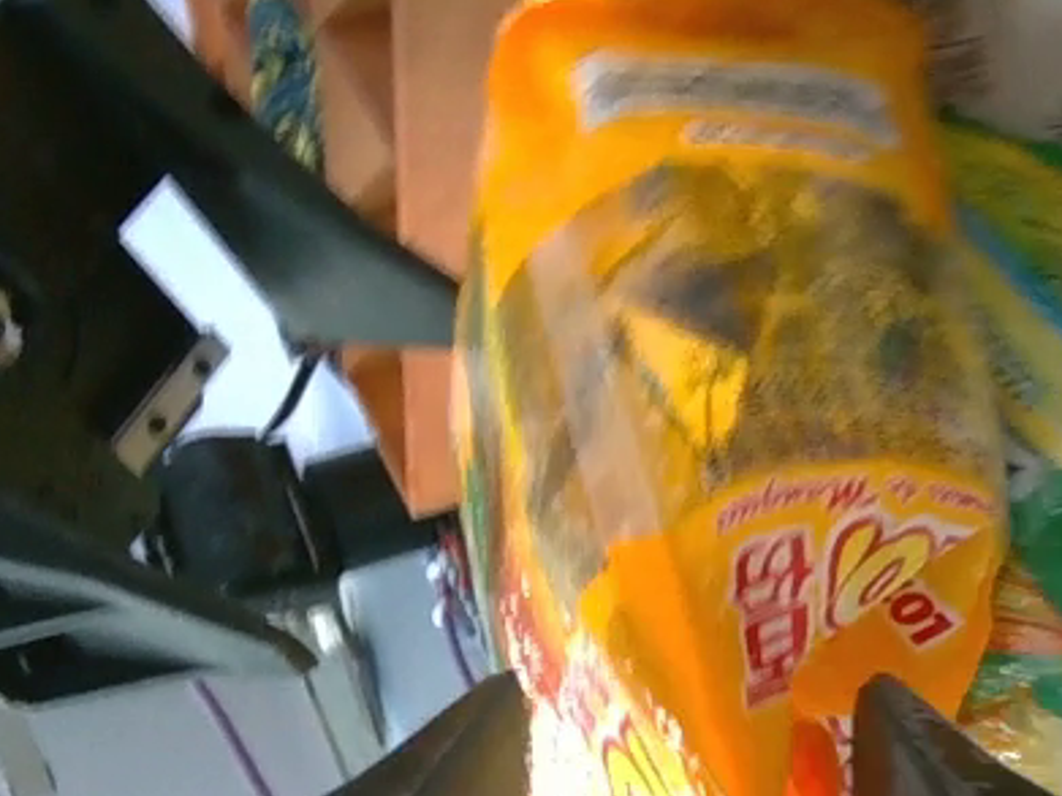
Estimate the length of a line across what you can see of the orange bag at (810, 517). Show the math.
Real size ≈ 7.9 cm
Opposite edges: (481, 581), (1001, 481)
Apparent size = √((1001 - 481)² + (581 - 481)²) = 530 px
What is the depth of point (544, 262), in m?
0.170
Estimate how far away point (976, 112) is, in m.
0.214
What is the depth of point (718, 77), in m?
0.177
